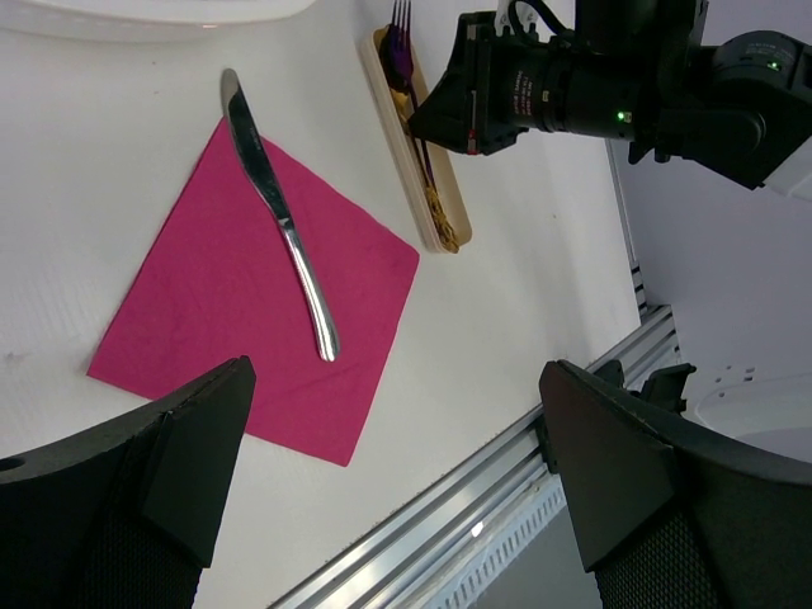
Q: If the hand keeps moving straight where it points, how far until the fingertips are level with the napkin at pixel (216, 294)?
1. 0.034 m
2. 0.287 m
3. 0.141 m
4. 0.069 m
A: 3
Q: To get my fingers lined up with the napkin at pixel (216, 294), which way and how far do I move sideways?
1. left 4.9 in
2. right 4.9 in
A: 1
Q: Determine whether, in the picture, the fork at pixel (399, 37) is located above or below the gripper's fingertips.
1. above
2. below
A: 1
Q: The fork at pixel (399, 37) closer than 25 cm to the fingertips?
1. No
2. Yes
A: 1
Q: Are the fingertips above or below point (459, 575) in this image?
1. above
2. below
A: 1
